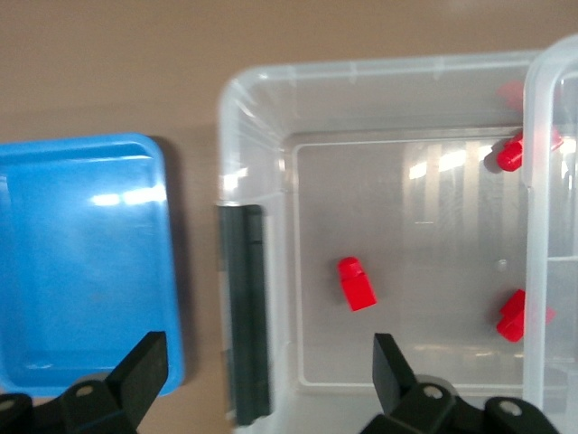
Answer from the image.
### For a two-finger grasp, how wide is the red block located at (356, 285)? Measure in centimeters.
About 3.1 centimeters.

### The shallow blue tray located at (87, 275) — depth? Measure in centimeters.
About 46.8 centimeters.

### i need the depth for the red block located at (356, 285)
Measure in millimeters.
About 400 millimeters.

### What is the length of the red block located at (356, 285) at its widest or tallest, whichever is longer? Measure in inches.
About 2.4 inches.

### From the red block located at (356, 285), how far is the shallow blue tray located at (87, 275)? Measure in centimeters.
About 35.6 centimeters.

